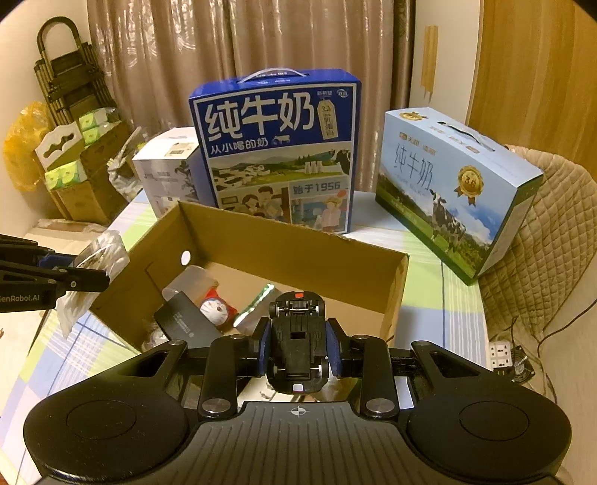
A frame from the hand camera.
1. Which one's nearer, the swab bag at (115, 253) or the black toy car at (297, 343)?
The black toy car.
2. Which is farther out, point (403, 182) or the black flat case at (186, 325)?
Point (403, 182).
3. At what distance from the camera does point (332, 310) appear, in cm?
39.8 centimetres.
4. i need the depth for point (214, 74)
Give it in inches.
47.3 inches.
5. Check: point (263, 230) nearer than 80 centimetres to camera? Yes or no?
Yes.
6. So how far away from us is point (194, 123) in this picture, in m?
0.319 metres.
